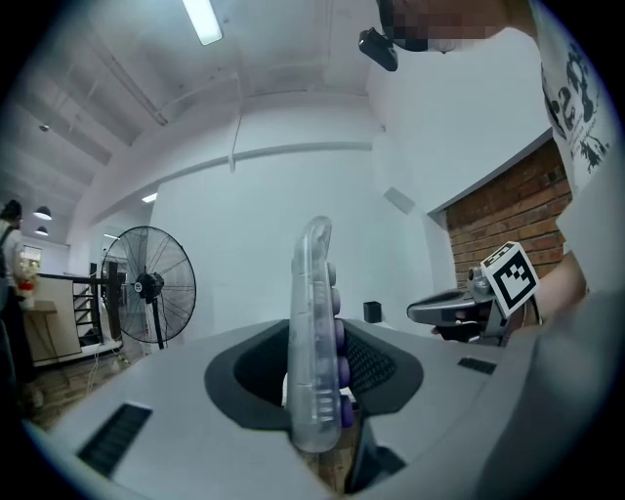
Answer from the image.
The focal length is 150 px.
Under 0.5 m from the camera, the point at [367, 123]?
nope

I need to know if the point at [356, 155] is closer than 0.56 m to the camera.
nope

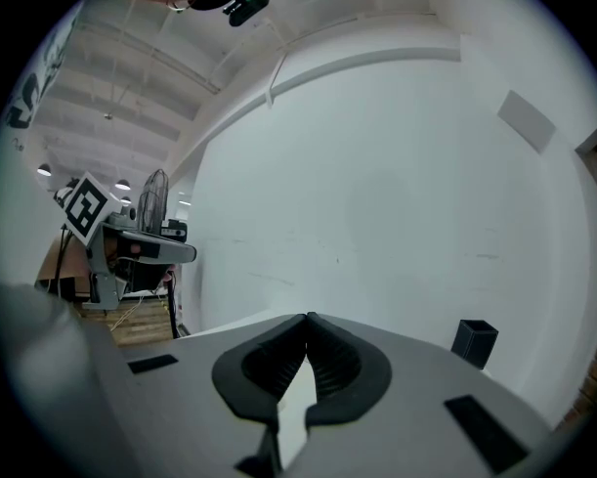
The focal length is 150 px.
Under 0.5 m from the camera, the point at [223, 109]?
nope

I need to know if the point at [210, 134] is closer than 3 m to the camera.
yep

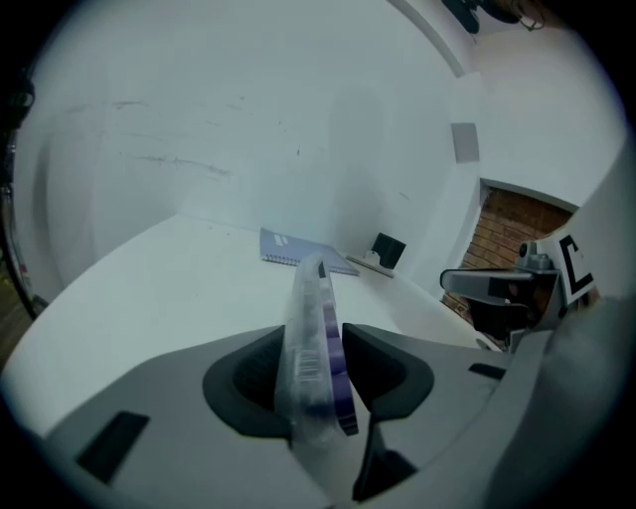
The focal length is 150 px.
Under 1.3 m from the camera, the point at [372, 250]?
yep

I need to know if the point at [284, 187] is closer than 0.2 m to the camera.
nope

